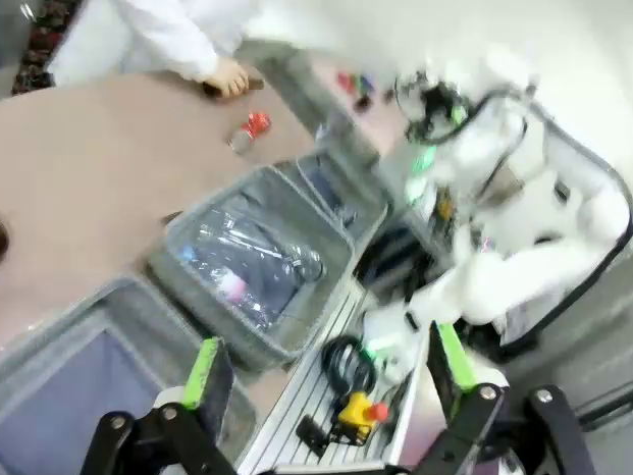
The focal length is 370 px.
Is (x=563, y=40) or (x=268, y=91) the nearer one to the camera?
(x=268, y=91)

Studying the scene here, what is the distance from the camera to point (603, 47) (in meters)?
1.961

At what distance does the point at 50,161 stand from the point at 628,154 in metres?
3.575

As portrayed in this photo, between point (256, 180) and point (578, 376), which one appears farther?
point (578, 376)

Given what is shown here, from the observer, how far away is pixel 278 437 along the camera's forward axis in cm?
61.8

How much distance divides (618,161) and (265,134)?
3.090m

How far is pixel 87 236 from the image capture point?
403mm

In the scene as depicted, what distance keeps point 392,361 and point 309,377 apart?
0.917 feet

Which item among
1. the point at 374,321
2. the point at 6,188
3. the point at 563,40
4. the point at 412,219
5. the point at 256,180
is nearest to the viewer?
the point at 6,188

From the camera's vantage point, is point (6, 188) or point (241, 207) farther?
point (241, 207)

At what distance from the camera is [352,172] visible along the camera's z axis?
946 millimetres

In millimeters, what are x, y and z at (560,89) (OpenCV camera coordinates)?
(1938, -1185, 2326)

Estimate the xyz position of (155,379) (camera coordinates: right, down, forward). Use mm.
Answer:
(-185, 163, 376)

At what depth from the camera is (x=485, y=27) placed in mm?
2349

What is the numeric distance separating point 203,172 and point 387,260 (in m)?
1.893

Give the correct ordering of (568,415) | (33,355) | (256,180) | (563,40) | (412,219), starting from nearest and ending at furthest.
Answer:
1. (568,415)
2. (33,355)
3. (256,180)
4. (412,219)
5. (563,40)

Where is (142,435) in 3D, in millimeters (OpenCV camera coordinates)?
(-49, 55, 85)

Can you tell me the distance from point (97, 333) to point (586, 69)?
3.302 m

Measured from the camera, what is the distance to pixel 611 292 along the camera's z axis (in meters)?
2.544

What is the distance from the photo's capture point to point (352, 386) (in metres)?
0.810

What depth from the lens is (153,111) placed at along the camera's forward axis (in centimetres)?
60.3

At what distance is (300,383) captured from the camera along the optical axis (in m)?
0.733

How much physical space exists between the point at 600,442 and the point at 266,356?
294.4 centimetres
